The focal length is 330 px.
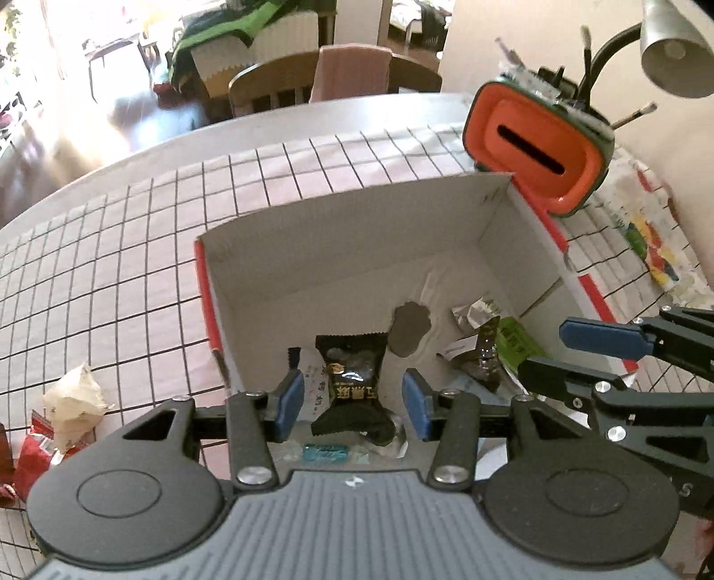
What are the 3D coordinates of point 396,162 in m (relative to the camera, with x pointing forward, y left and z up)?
(0.429, -0.058, 0.184)

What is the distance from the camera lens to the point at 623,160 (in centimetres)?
45.0

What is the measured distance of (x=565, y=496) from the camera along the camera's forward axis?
0.150 feet

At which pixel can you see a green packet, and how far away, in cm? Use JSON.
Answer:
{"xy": [513, 341], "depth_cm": 28.8}

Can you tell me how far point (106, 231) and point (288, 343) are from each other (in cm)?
29.7

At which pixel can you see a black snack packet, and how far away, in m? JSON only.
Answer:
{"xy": [352, 379], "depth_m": 0.229}

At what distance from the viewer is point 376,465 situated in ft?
0.814

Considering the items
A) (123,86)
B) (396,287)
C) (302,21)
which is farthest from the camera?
(123,86)

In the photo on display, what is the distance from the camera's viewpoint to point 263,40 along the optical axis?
1.289 m

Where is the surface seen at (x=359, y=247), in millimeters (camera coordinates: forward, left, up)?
(298, -5, 44)

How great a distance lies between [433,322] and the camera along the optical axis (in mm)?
315

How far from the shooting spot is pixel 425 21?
7.593 ft

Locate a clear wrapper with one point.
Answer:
[408, 328]

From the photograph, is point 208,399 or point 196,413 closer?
point 196,413

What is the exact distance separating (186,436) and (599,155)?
43.4 cm

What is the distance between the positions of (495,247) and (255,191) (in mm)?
288

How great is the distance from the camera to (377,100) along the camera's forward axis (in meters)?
0.515

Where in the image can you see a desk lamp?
(674, 53)

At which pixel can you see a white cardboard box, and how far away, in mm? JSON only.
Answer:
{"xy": [339, 232], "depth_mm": 271}

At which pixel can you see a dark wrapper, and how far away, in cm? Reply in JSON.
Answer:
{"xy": [479, 357], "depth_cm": 25.5}

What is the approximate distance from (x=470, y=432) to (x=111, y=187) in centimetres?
53.2

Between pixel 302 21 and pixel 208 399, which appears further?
pixel 302 21

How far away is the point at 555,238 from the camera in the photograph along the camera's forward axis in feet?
0.807
